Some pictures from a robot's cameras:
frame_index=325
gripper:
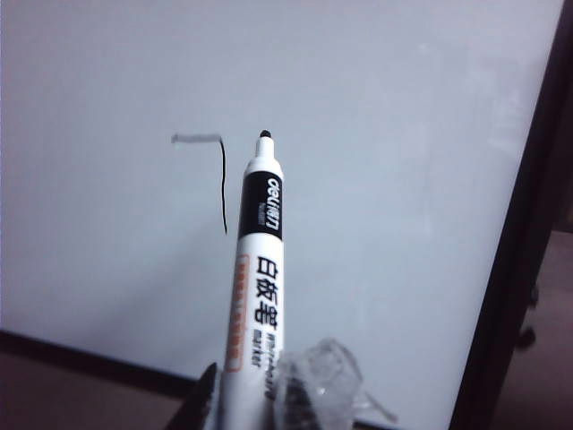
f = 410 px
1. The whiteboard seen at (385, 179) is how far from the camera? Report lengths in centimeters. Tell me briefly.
Looks like 40.8 centimetres.
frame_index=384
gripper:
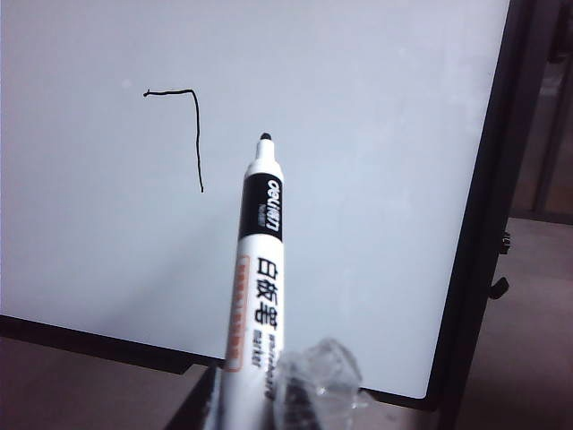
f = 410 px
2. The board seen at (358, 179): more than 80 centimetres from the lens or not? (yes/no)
No.
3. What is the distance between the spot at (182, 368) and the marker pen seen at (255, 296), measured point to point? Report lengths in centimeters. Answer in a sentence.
The distance is about 50.6 centimetres.
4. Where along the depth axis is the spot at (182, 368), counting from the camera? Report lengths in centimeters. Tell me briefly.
About 55.8 centimetres.
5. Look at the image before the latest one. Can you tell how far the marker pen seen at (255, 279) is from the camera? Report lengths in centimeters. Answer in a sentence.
The marker pen seen at (255, 279) sits about 11.0 centimetres away.
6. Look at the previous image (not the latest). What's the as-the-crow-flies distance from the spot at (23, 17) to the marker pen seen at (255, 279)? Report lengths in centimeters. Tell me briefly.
Around 49.9 centimetres, point to point.
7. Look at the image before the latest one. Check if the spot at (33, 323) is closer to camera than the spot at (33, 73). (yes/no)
No.
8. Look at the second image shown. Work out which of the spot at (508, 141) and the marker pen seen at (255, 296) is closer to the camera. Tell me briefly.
The marker pen seen at (255, 296).
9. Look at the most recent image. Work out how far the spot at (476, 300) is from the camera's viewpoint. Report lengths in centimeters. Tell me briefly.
Depth: 43.0 centimetres.
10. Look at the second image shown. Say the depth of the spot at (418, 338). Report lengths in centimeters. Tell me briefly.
48.3 centimetres or so.
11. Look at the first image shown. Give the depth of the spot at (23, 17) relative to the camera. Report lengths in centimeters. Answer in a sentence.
I'd say 44.7 centimetres.
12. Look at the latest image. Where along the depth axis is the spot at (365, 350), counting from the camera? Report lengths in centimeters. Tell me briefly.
Estimated at 50.4 centimetres.
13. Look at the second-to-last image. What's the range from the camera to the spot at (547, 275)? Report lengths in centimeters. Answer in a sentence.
The camera is 41.3 centimetres from the spot at (547, 275).
